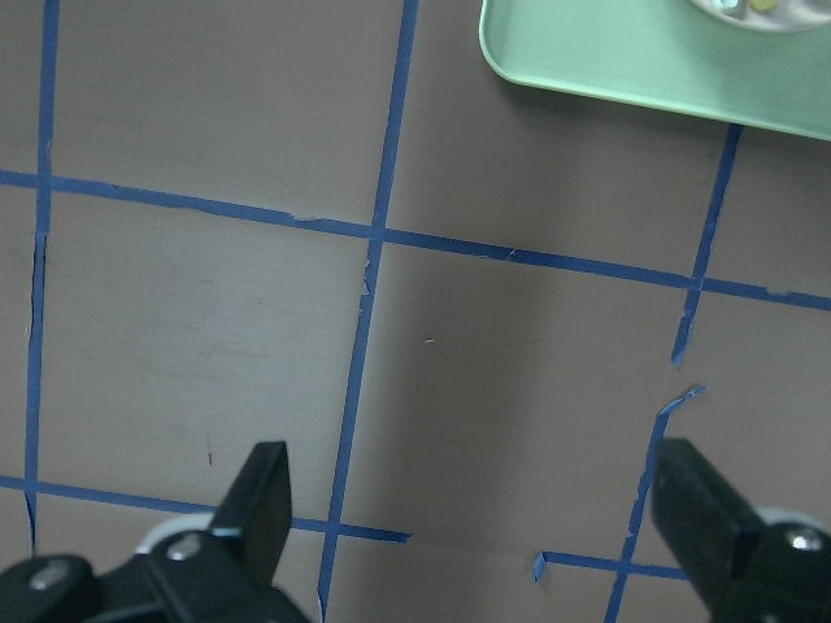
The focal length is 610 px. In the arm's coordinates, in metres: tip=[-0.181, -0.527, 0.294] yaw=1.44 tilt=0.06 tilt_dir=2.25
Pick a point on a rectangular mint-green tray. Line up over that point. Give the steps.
Rectangular mint-green tray: pixel (644, 52)
Spot straight below the gripper: (435, 297)
Offset right in the picture ≈ 0.145 m
Offset up in the picture ≈ 0.166 m
Picture right, in the arm's axes = (cos(yaw), sin(yaw)) = (cos(1.44), sin(1.44)) = (0.130, 0.991)
Picture up, in the arm's axes = (-sin(yaw), cos(yaw)) = (-0.991, 0.130)
Move = offset right × picture right + offset up × picture up = 0.145 × (0.130, 0.991) + 0.166 × (-0.991, 0.130) = (-0.146, 0.165) m
Target = tip + move = (-0.181, -0.527) + (-0.146, 0.165) = (-0.327, -0.362) m
Length of the move = √((-0.146)² + 0.165²) = 0.220 m
Lined up before the move (within 0.02 m)? 0.220 ≥ 0.02, so no
